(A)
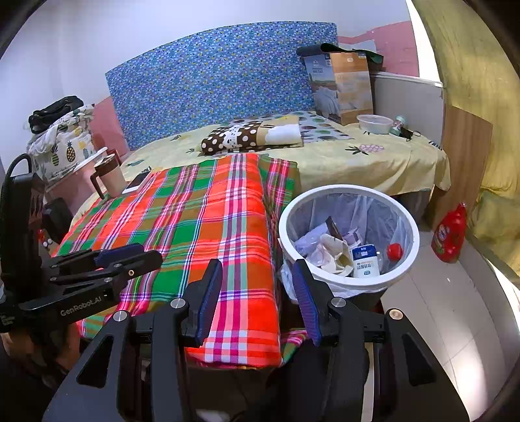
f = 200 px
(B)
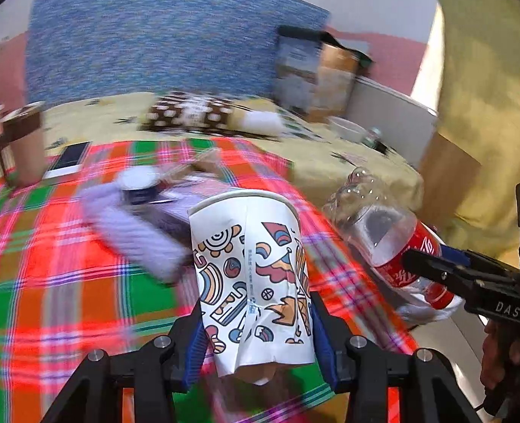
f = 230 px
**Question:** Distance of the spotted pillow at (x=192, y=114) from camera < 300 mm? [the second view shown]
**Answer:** no

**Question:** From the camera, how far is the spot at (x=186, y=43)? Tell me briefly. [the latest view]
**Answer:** Estimated at 1056 mm.

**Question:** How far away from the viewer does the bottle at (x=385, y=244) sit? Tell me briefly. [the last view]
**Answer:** I'd say 164 mm.

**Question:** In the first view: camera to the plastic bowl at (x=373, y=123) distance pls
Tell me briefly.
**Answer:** 886 mm or so.

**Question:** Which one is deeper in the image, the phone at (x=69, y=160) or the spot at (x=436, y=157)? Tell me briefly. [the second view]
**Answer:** Looks like the spot at (x=436, y=157).

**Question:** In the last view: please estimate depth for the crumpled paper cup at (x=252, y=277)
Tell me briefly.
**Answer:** Its depth is about 88 mm.

